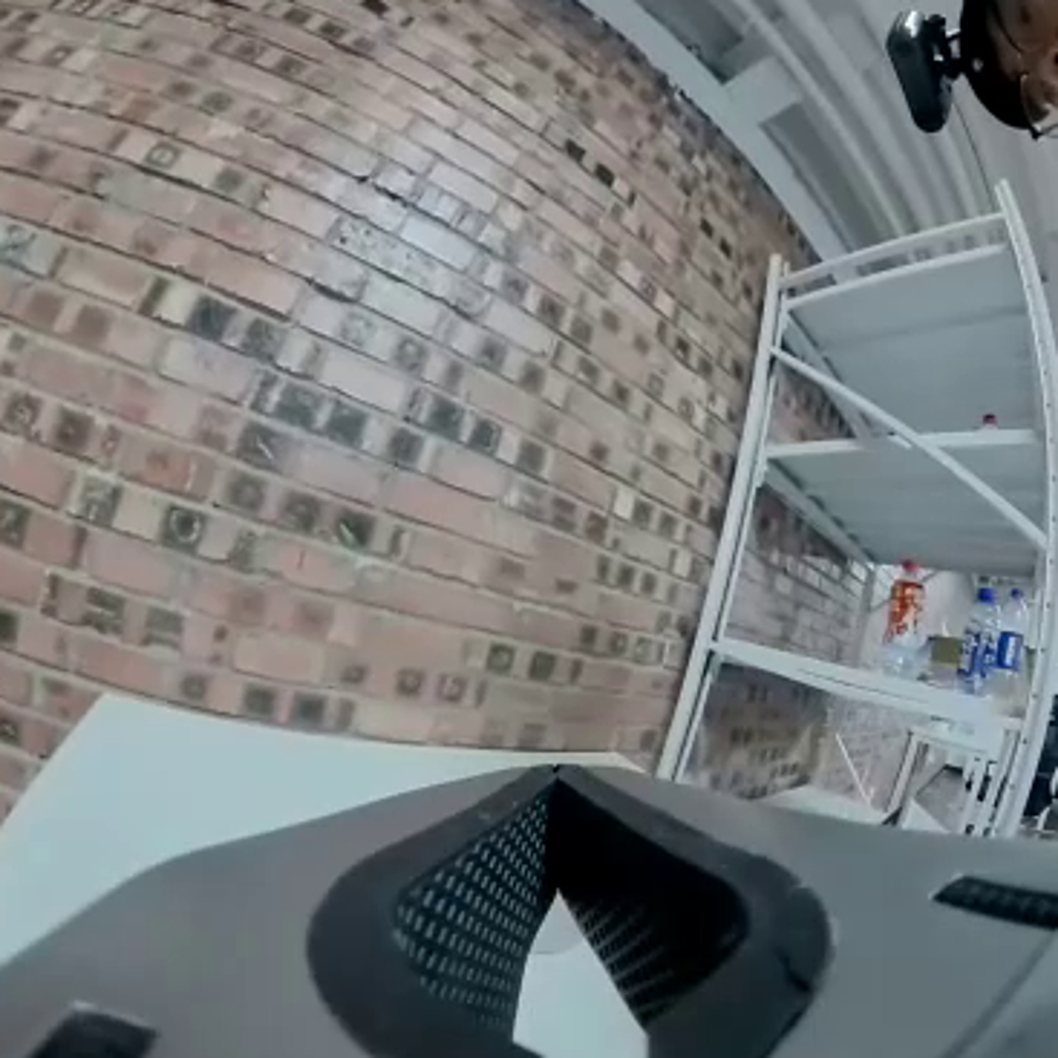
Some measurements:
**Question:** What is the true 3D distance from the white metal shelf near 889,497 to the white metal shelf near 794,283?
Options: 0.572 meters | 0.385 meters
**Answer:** 0.572 meters

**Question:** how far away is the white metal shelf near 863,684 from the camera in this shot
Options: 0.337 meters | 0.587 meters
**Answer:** 0.587 meters

